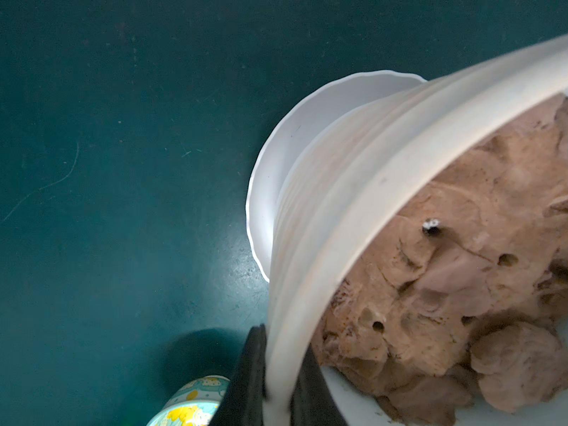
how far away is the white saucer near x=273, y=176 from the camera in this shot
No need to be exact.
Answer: Maybe 21 centimeters.
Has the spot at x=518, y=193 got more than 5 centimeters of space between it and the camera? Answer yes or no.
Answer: Yes.
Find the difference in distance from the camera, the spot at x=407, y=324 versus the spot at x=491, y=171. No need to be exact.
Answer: Estimated 2 centimeters.
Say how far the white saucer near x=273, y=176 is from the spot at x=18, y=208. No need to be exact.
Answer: They're about 24 centimeters apart.
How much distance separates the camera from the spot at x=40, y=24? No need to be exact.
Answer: The camera is 18 centimeters from the spot at x=40, y=24.
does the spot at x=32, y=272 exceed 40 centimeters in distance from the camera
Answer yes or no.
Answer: No.
